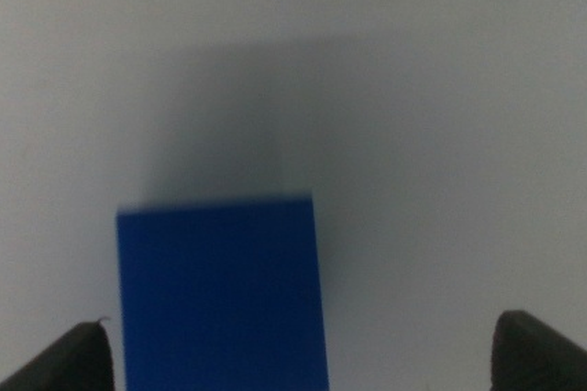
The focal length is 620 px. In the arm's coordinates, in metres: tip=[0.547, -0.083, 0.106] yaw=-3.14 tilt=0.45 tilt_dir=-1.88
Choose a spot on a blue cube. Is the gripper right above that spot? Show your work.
Blue cube: at (223, 300)
Where the gripper would land: (278, 326)
Gap right in the picture ≈ -0.013 m
Gap up in the picture ≈ 0.007 m
Picture right, in the arm's axes = (cos(yaw), sin(yaw)) = (cos(-3.14), sin(-3.14)) = (-1.000, -0.002)
Picture up, in the arm's axes = (-sin(yaw), cos(yaw)) = (0.002, -1.000)
Move = gap right × picture right + gap up × picture up = -0.013 × (-1.000, -0.002) + 0.007 × (0.002, -1.000) = (0.013, -0.007) m
New position = tip + move = (0.547, -0.083) + (0.013, -0.007) = (0.560, -0.090) m
Distance to move = √(0.013² + (-0.007)²) = 0.015 m
Lined up (within 0.02 m)? 0.015 < 0.02, so yes
